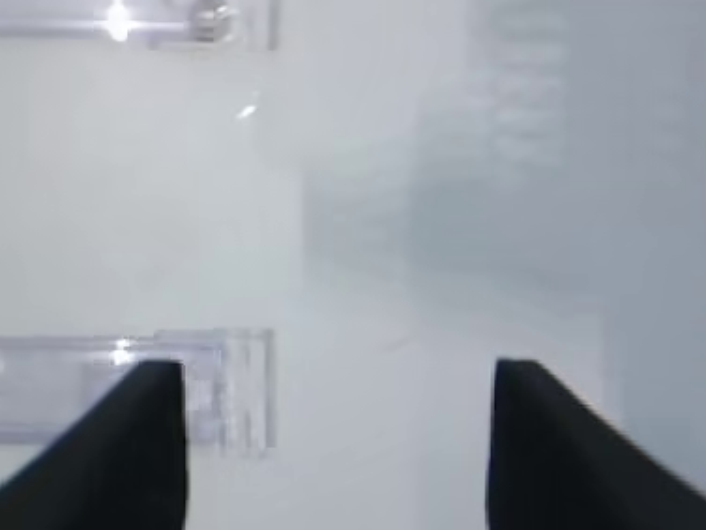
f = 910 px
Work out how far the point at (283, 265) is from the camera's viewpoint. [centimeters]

About 28.2 centimeters.

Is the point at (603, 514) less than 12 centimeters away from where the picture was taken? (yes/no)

Yes.

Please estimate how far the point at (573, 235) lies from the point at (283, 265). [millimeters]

About 90 millimeters.

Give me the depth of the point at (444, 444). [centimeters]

About 29.5 centimeters.

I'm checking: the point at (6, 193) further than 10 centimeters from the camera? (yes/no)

Yes.

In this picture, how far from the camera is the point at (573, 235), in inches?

About 11.1 inches.

